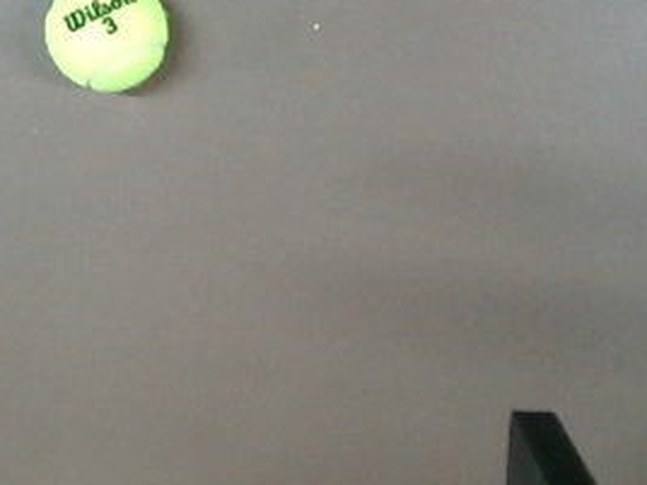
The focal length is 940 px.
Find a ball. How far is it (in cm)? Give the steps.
Position in the image: (105, 27)
Opposite edges: (47, 31), (167, 31)
Apparent size = 167 - 47 = 120 px
Real size: about 6.6 cm
Depth = focal length * real size / apparent size = 940 * 6.6 / 120 = 51.7 cm
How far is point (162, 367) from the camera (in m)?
0.588
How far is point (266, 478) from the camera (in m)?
0.595
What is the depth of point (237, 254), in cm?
58.4
